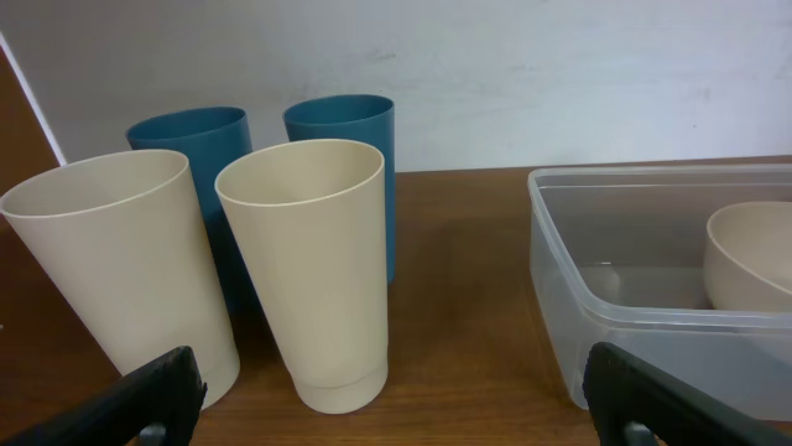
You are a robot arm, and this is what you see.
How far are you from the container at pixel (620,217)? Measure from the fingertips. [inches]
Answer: 13.4 in in a straight line.
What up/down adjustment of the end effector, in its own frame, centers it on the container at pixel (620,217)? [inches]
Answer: You'd move 3.3 in down.
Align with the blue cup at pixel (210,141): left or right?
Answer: Left, that's it.
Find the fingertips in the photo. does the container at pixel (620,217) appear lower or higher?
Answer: In the photo, the container at pixel (620,217) appears higher than the fingertips.
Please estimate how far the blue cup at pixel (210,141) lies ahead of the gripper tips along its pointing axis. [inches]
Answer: 8.3 in forward.
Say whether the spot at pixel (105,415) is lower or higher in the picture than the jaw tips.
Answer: In the picture, the spot at pixel (105,415) appears lower than the jaw tips.
